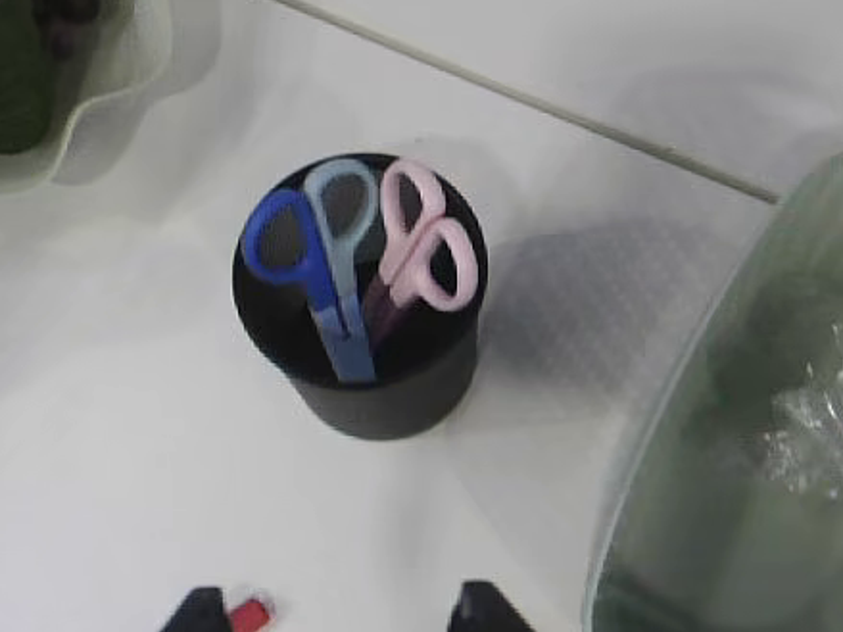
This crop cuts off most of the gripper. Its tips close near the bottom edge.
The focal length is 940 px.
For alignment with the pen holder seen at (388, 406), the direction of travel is right.
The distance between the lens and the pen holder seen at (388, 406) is 32.3 cm.
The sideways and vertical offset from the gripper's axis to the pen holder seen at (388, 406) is 2.3 cm to the right and 5.8 cm down.
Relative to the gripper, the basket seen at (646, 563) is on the right.
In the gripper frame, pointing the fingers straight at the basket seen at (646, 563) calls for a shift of 12.5 cm to the right and 13.2 cm down.
